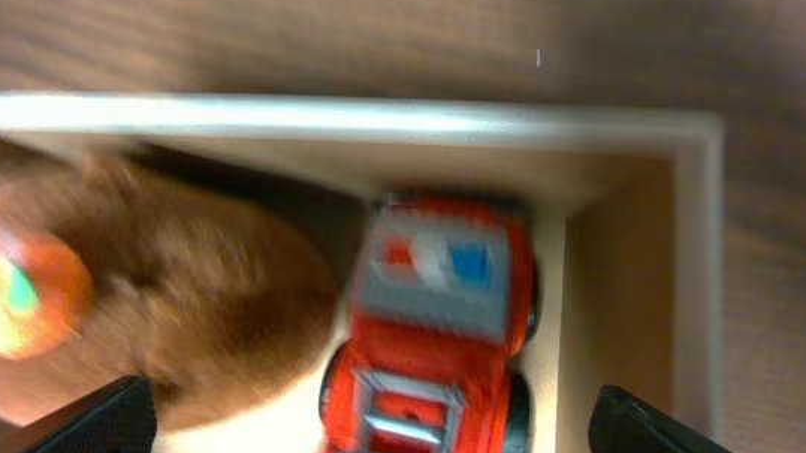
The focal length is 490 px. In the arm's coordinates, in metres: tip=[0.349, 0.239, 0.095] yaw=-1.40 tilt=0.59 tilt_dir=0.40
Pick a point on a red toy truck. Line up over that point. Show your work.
Red toy truck: at (423, 398)
Spot straight below the gripper: (389, 387)
Offset right in the image ≈ 0.011 m
Offset up in the image ≈ -0.003 m
Image right, in the arm's axes = (cos(yaw), sin(yaw)) = (cos(-1.40), sin(-1.40)) = (0.170, -0.985)
Image up, in the arm's axes = (-sin(yaw), cos(yaw)) = (0.985, 0.170)
Move = offset right · image right + offset up · image up = 0.011 · (0.170, -0.985) + (-0.003) · (0.985, 0.170) = (-0.001, -0.011) m
Goal = tip + move = (0.349, 0.239) + (-0.001, -0.011) = (0.348, 0.228) m
Length of the move = √((-0.001)² + (-0.011)²) = 0.011 m
Already lined up (within 0.02 m)? 0.011 < 0.02, so yes
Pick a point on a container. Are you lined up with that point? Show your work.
Container: at (610, 169)
Spot straight below the gripper: (389, 387)
Offset right in the image ≈ 0.058 m
Offset up in the image ≈ 0.057 m
Image right, in the arm's axes = (cos(yaw), sin(yaw)) = (cos(-1.40), sin(-1.40)) = (0.170, -0.985)
Image up, in the arm's axes = (-sin(yaw), cos(yaw)) = (0.985, 0.170)
Move = offset right · image right + offset up · image up = 0.058 · (0.170, -0.985) + 0.057 · (0.985, 0.170) = (0.066, -0.047) m
Goal = tip + move = (0.349, 0.239) + (0.066, -0.047) = (0.415, 0.192) m
Length of the move = √(0.066² + (-0.047)²) = 0.081 m
Lined up (within 0.02 m)? 0.081 ≥ 0.02, so no
